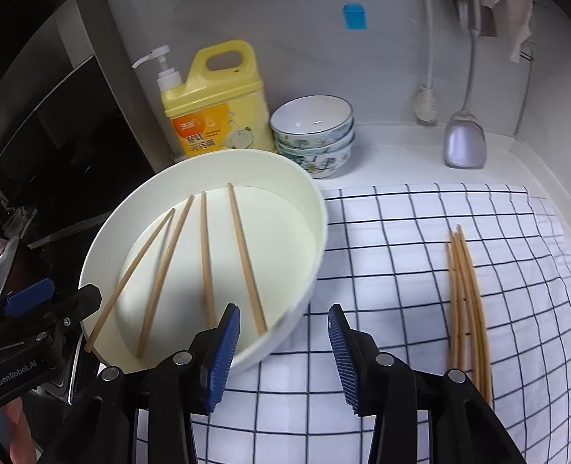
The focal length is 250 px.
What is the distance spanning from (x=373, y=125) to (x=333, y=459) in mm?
471

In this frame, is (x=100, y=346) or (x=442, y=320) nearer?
(x=100, y=346)

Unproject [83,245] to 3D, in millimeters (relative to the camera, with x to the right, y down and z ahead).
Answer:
(-425, 17, 395)

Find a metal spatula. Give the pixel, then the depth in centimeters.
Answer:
(465,141), 30.3 centimeters

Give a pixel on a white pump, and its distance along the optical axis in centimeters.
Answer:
[169, 79], 26.2 centimeters

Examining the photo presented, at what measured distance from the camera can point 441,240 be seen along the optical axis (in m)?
0.264

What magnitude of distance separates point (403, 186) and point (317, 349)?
0.238 meters

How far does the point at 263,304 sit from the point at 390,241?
0.165 metres

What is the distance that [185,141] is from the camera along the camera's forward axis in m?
0.324

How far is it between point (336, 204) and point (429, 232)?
0.417 feet

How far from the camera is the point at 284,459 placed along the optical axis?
14.3 cm

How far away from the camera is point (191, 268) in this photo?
268mm

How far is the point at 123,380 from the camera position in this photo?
58 mm

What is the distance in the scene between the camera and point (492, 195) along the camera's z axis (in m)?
0.275

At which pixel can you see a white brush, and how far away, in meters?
(427, 101), 0.334 meters

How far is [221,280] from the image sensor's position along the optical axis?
251 mm

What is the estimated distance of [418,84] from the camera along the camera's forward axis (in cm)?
32.6

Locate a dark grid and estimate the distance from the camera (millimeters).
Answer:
(402,262), 255 millimeters

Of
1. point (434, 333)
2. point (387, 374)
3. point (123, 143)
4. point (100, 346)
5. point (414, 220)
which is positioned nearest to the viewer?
point (387, 374)

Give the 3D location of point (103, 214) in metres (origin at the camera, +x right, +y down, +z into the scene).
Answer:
(-0.387, -0.048, 0.425)

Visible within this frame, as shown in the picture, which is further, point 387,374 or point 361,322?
point 361,322
